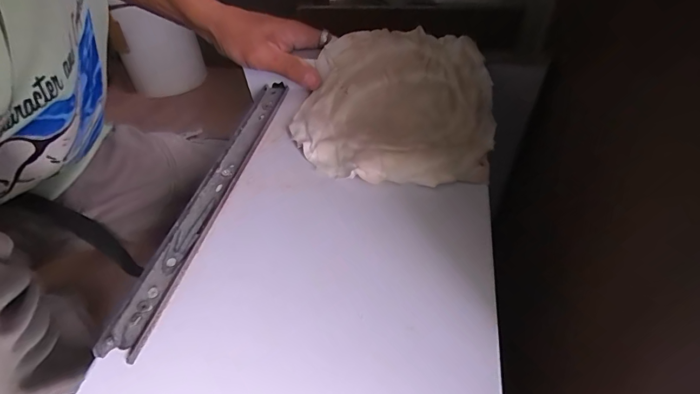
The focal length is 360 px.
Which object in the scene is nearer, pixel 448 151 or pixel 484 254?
pixel 484 254

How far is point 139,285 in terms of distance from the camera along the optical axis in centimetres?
23.3

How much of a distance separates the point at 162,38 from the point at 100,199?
2.827 feet

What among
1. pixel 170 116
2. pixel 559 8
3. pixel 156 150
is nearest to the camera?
pixel 559 8

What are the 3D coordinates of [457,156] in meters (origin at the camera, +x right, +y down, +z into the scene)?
(0.085, -0.032, 0.286)

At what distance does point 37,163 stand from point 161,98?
0.94m

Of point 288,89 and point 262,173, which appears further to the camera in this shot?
point 288,89

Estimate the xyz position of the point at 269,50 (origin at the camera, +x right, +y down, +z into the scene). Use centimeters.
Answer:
(-7.7, -14.0, 34.4)

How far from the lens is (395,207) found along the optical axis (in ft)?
0.88

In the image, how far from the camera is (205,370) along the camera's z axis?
202 millimetres

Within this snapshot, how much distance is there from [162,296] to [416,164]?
0.20 metres

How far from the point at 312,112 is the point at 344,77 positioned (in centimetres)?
4.5

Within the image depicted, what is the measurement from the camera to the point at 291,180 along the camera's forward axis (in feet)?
0.96

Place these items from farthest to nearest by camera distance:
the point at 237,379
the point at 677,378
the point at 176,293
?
1. the point at 677,378
2. the point at 176,293
3. the point at 237,379

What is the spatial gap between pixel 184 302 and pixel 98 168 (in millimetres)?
304

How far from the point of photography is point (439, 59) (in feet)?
1.06

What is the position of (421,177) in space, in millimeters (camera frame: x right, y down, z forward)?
(55, -15, 276)

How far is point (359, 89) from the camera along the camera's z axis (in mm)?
324

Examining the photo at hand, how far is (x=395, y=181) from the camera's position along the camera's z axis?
0.28m

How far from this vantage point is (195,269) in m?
0.24

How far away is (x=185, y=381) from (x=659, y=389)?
0.34 m

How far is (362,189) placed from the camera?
279 mm

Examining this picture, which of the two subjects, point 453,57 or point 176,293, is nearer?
point 176,293
